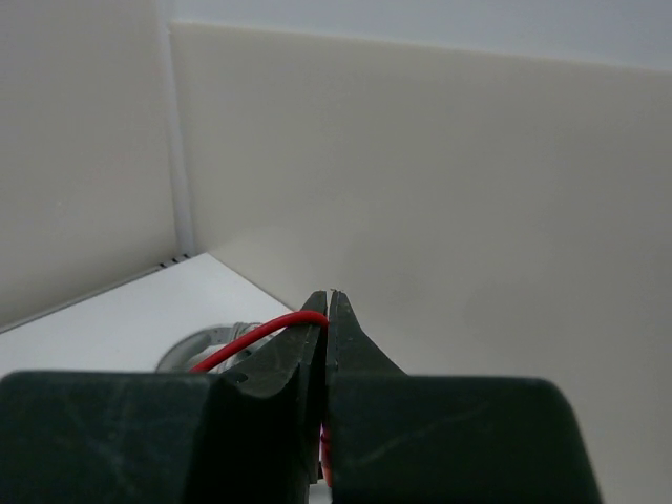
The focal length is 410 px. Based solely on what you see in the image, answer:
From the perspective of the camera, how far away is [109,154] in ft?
2.45

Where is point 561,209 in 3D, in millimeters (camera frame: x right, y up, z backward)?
(225, 41, -427)

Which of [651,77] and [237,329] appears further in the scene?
[237,329]

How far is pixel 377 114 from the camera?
52.9 cm

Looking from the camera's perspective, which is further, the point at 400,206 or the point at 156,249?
the point at 156,249

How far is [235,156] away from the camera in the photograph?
0.75 m

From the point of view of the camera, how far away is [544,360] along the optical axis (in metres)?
0.50

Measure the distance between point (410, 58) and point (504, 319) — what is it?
33.7cm

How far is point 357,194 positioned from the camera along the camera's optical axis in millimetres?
599

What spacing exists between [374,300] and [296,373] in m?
0.58

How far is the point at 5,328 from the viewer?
69.1cm

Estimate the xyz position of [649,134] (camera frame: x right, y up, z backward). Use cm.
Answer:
(26.9, 10.1, -36.0)

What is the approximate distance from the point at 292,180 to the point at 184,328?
327 mm

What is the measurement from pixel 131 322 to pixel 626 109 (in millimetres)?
766

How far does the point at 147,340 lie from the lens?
693 millimetres

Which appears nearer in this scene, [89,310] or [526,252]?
[526,252]

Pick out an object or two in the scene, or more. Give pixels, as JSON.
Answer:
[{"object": "cable", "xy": [247, 341]}]

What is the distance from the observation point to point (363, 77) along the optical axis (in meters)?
0.52
